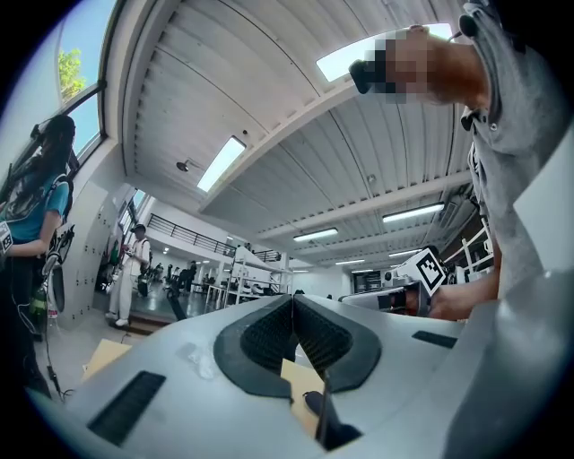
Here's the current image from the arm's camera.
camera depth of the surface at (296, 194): 250.3 cm
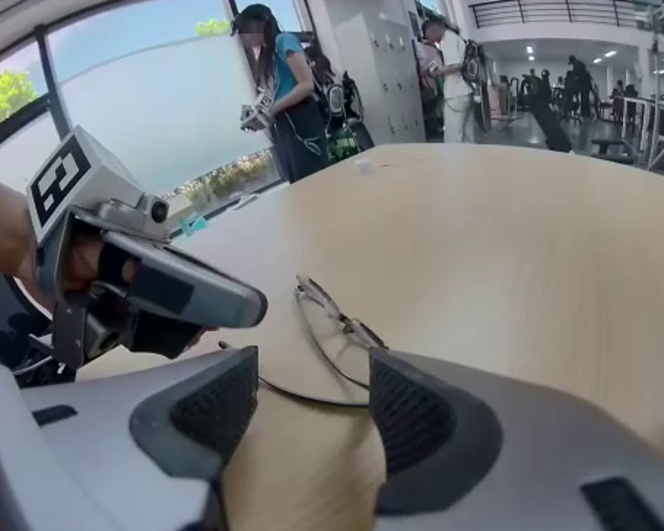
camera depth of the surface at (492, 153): 45.6 cm
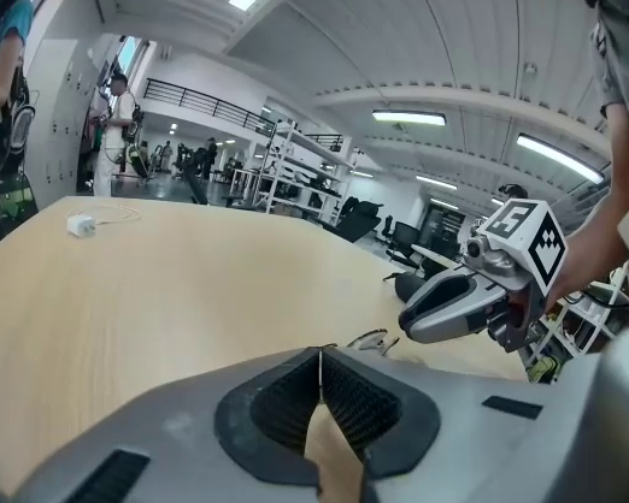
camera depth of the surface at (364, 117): 321.1 cm
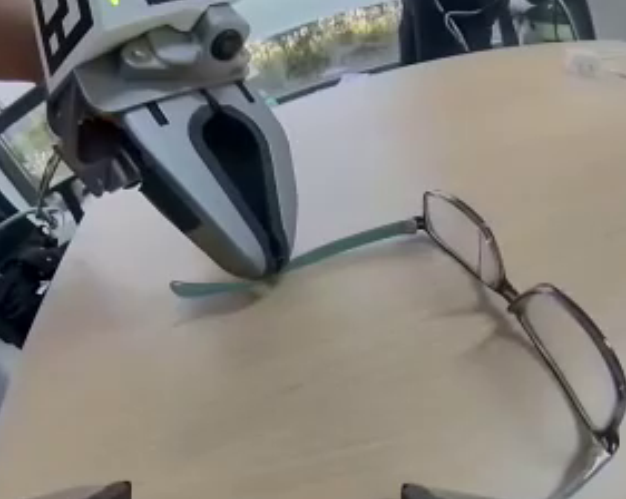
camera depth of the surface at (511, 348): 13.5 cm
